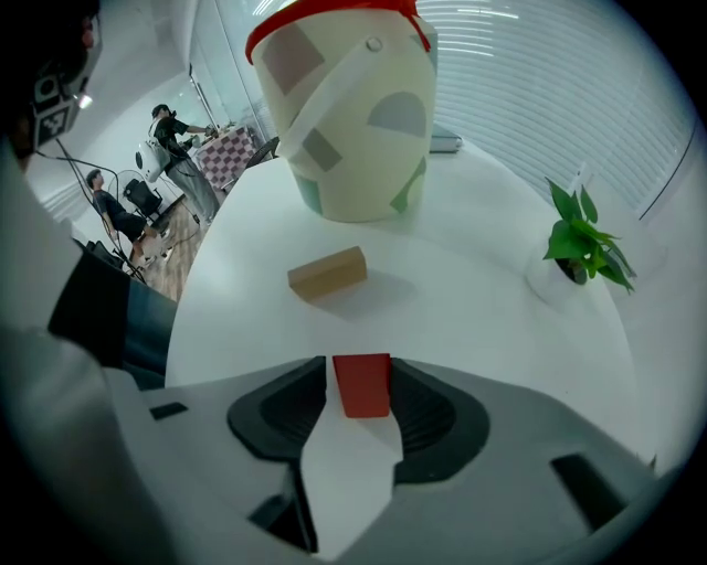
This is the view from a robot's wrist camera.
Where in the image can you see a desk?
=> <476, 321>
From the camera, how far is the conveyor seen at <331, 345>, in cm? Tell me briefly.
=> I don't see any conveyor in this image.
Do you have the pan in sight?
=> nope
dist pixel <384, 204> to pixel <415, 275>, in cm? Tell me briefly.
=> Close to 8.1 cm.
Estimate how far from the lens the tan block is. Give it in cm. Tell me briefly.
=> Depth: 12.1 cm.
